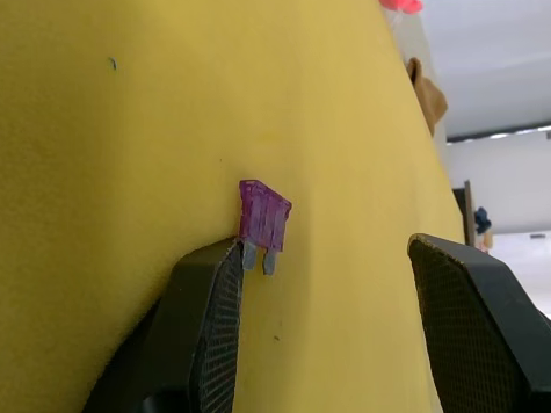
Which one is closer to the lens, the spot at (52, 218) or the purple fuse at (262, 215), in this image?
spot at (52, 218)
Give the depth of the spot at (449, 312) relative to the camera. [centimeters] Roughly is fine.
8
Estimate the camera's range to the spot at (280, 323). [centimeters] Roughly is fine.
12
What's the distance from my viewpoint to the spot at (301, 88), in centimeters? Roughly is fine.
16
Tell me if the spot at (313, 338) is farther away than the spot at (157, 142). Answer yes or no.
Yes
